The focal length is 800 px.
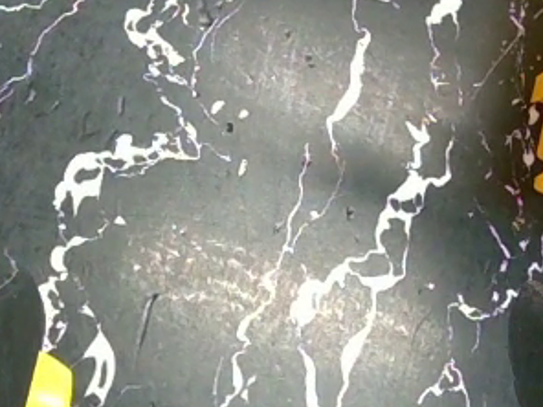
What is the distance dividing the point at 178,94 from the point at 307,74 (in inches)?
2.33

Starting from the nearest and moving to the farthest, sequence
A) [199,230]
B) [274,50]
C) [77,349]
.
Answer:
1. [77,349]
2. [199,230]
3. [274,50]

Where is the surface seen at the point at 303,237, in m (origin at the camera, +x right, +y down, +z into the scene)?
(0.014, 0.015, 0.342)

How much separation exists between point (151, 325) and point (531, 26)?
0.236 meters

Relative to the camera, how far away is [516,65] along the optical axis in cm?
38.5

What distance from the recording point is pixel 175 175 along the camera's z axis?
334 millimetres

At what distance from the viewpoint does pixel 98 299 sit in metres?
0.316

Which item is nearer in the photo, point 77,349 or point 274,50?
point 77,349

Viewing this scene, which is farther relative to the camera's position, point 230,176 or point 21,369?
point 230,176

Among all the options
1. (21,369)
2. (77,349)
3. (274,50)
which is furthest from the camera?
(274,50)

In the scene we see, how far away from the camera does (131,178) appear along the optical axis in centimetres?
32.9

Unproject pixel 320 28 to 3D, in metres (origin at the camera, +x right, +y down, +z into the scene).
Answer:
(0.023, -0.080, 0.363)

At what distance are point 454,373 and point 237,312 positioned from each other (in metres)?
0.100

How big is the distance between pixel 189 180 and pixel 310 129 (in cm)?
6.0

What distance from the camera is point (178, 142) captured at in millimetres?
337

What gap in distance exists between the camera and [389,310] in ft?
1.129

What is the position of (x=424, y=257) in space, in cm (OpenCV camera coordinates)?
(6.9, 2.4, 35.4)

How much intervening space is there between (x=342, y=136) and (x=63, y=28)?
0.129 meters

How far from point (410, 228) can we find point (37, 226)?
15.9 cm

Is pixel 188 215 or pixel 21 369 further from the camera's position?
pixel 188 215

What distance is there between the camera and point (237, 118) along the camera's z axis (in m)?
0.345

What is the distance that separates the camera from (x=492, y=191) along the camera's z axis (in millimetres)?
368

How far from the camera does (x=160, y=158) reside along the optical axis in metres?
0.333
